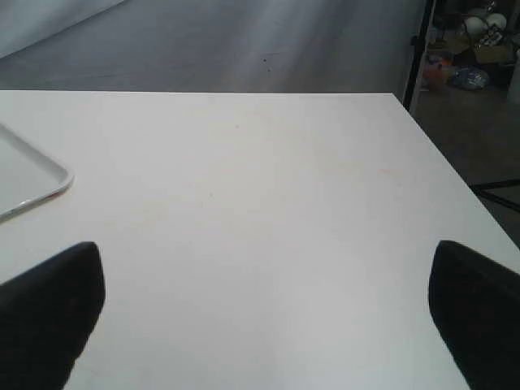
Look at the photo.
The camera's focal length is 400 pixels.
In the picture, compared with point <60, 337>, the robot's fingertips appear higher.
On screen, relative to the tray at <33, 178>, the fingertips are lower.
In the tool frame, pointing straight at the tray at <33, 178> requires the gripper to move down.
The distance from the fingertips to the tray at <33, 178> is 0.432 meters.
